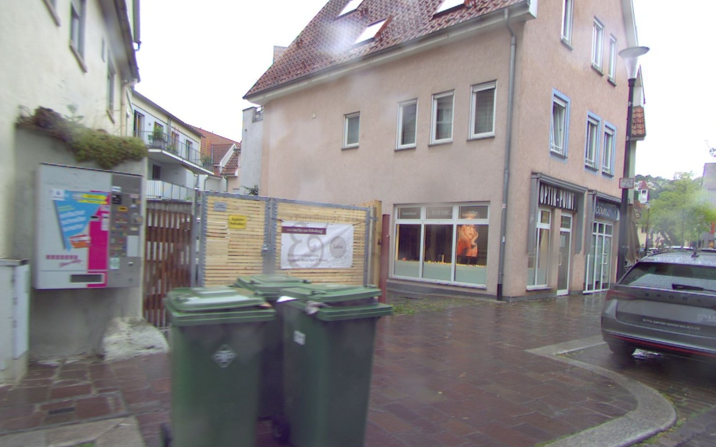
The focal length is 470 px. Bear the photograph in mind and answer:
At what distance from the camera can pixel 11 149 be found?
4530 millimetres

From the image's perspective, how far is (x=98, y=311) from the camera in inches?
199

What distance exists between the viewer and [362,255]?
344 inches

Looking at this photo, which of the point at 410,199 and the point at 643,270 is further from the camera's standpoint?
the point at 410,199

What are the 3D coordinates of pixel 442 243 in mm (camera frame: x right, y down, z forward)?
(2940, 702, 16902)

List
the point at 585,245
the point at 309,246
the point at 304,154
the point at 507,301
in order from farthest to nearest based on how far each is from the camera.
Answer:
the point at 304,154 > the point at 585,245 > the point at 507,301 > the point at 309,246

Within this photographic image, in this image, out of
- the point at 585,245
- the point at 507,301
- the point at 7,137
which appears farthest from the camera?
the point at 585,245

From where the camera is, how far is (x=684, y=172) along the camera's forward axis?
30.4 m

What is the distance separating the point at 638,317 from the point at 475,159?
6.53 m

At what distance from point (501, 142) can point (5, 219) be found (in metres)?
9.95

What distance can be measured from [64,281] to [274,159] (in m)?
13.1

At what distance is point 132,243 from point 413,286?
892cm

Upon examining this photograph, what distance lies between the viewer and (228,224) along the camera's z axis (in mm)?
6923

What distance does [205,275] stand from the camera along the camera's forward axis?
22.1 feet

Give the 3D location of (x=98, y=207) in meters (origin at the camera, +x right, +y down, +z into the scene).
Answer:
(-2.74, -0.16, 4.79)

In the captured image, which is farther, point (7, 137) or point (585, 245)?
point (585, 245)

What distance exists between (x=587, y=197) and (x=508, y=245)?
4.86m

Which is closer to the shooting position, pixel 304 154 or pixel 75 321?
pixel 75 321

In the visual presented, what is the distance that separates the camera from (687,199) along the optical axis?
1201 inches

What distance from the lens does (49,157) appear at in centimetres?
473

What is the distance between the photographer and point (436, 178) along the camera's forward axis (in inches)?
495

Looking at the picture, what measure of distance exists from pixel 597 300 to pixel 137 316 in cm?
566

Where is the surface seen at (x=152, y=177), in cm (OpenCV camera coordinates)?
(-1254, -271, 2811)
